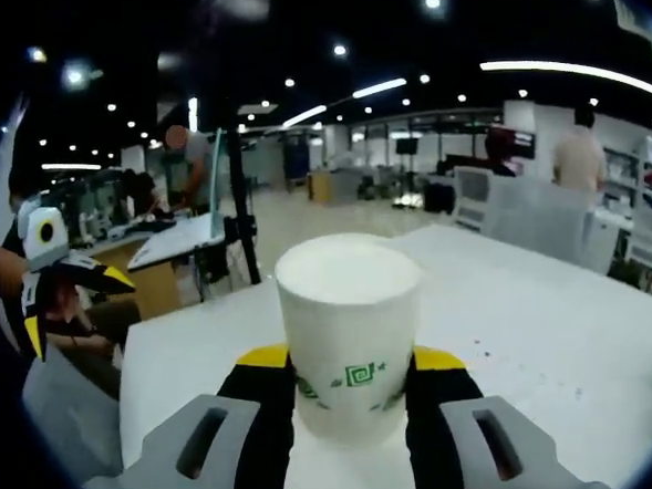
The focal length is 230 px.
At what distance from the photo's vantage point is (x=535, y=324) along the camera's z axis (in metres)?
0.312

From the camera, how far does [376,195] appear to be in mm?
5469

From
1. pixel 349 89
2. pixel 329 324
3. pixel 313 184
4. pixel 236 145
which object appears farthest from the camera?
pixel 313 184

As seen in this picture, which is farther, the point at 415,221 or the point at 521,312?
the point at 415,221

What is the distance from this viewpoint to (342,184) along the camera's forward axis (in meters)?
5.313

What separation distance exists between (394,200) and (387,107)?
2.417 meters

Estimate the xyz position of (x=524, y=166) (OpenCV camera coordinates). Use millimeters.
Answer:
(2266, -920, 1881)

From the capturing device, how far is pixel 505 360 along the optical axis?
266mm

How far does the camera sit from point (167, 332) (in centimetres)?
40.6

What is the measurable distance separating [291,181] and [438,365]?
6.192 metres

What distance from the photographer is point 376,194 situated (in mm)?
5465

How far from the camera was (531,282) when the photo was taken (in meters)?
0.447

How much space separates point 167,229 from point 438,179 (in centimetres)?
444.2

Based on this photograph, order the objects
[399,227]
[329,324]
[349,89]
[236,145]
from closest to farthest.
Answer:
[329,324], [236,145], [399,227], [349,89]

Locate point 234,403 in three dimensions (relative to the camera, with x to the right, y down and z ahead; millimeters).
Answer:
(-30, 49, 56)

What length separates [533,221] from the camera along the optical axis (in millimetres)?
626

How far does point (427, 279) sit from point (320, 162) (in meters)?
5.607

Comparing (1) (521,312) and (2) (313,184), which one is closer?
(1) (521,312)

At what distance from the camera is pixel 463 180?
5.813ft

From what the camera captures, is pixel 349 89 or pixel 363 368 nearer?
pixel 363 368

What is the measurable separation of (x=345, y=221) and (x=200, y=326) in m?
3.739

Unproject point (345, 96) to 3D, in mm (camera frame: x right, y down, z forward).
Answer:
(389, -3421, 4647)

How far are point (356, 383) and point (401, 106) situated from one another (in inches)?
241.94
